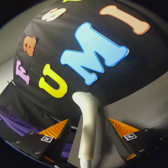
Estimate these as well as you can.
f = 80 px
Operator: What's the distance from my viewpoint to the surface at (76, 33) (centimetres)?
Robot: 34.7 cm
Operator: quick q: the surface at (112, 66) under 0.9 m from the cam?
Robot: yes
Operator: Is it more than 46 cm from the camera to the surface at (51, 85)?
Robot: yes
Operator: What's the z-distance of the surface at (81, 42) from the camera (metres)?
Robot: 0.374 m
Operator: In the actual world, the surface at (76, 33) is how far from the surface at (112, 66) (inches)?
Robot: 12.1 in
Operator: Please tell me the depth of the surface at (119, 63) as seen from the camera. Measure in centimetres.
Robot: 37.0 cm
